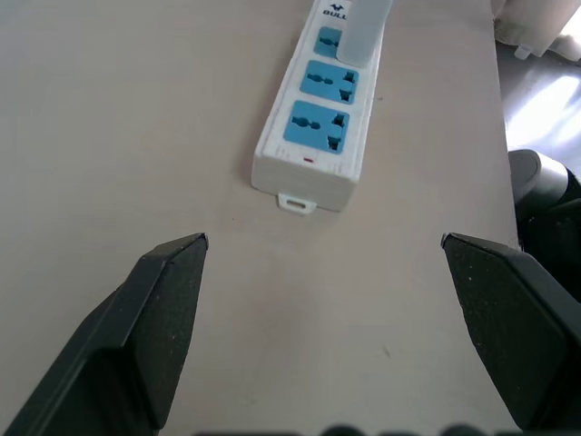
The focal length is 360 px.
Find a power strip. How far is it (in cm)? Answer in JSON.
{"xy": [307, 163], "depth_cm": 19.1}
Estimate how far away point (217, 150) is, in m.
0.233
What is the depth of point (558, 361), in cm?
6.0
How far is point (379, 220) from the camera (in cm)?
21.9
